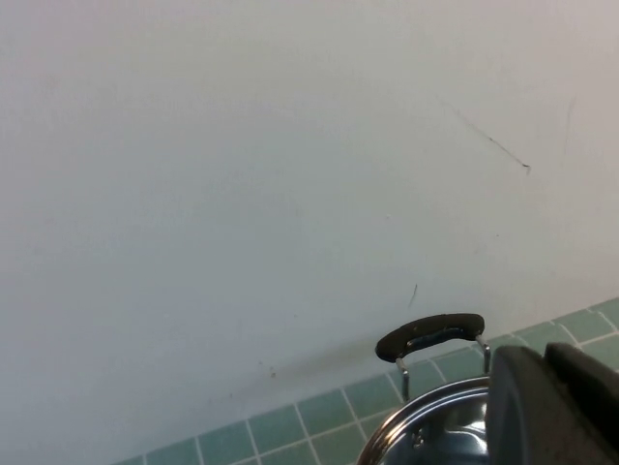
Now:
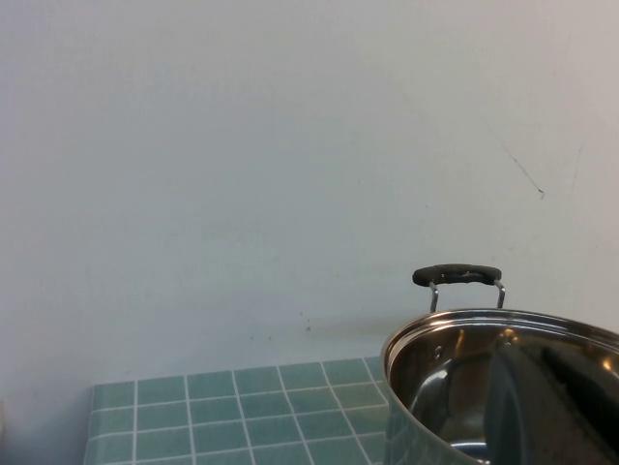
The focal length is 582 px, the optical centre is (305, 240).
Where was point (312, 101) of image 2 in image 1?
[214, 139]
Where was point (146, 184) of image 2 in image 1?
[26, 288]
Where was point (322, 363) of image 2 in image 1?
[297, 405]
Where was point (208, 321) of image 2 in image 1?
[153, 400]
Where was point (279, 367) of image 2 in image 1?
[248, 421]
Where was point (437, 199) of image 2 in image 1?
[399, 208]
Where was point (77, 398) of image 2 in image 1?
out of view
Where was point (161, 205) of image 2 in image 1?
[53, 305]
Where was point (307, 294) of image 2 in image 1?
[263, 345]
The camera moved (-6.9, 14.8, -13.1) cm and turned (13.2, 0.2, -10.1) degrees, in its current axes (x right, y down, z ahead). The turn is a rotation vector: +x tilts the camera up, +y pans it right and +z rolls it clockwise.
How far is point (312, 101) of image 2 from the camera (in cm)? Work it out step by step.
Same point in image 1: (214, 139)
Lens distortion: small
Corrected for the turn = (214, 139) rotated by (-13.2, -0.2, 10.1) degrees = (221, 259)
Shift in y = 259 − 101 = 158 px
Pixels from centre = 259 − 240 = 19 px
Depth = (focal length × move down − pixels from centre × move ahead) / shift = (582 × 14.8 − 19 × (-13.1)) / 158 = (8613.6 − (-248.9)) / 158 = 8862.5 / 158 = 56.1 cm
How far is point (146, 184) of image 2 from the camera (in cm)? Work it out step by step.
Same point in image 1: (26, 288)
Lens distortion: small
Corrected for the turn = (26, 288) rotated by (-13.2, -0.2, 10.1) degrees = (-3, 374)
Shift in y = 374 − 184 = 190 px
Pixels from centre = 374 − 240 = 134 px
Depth = (focal length × move down − pixels from centre × move ahead) / shift = (582 × 14.8 − 134 × (-13.1)) / 190 = (8613.6 − (-1755.4)) / 190 = 10369 / 190 = 54.6 cm
